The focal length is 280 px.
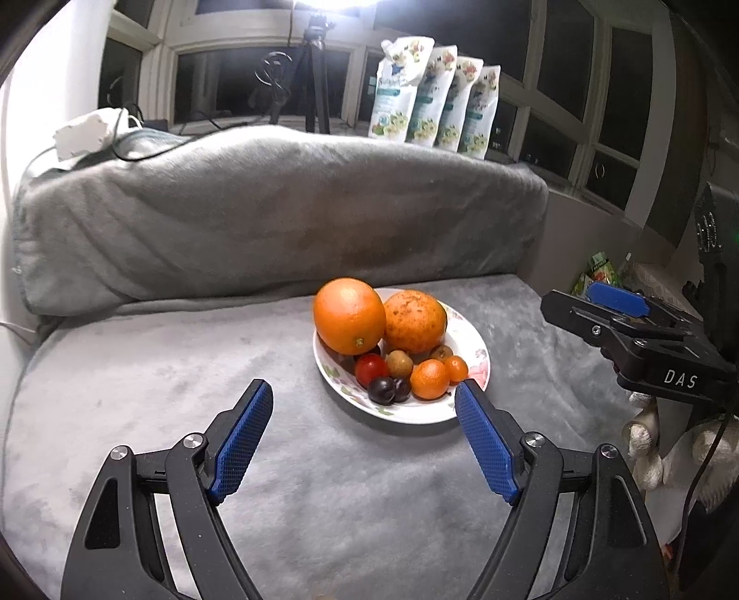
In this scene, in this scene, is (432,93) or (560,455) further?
(432,93)

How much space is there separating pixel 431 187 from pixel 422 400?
0.255 meters

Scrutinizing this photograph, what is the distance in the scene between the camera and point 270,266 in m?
0.313

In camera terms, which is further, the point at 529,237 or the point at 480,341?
the point at 529,237

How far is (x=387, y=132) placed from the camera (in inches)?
17.48

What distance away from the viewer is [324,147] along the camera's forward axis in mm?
265

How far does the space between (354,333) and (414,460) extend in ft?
0.385

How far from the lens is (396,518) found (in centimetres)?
16.3

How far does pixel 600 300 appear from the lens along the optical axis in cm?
17.4

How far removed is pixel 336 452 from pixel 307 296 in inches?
8.14

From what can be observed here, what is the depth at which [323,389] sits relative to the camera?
255 mm

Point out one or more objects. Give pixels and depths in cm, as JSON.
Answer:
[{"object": "kumquat", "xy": [456, 368], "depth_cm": 25.5}, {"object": "cherry tomato", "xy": [371, 369], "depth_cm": 24.5}, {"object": "tripod", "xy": [314, 74], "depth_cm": 29.0}, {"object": "white floral plate", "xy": [467, 344], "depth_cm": 29.5}, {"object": "small mandarin", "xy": [430, 380], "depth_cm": 23.9}, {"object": "grey cushion", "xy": [277, 213], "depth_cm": 27.6}]

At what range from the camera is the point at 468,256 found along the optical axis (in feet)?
1.391

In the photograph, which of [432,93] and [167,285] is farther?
[432,93]

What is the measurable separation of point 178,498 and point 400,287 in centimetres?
38.1

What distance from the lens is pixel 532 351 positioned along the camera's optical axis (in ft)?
1.073

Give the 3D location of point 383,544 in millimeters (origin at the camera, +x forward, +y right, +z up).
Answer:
(146, 14, -165)

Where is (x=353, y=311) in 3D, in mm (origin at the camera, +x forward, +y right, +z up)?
(231, -9, -3)
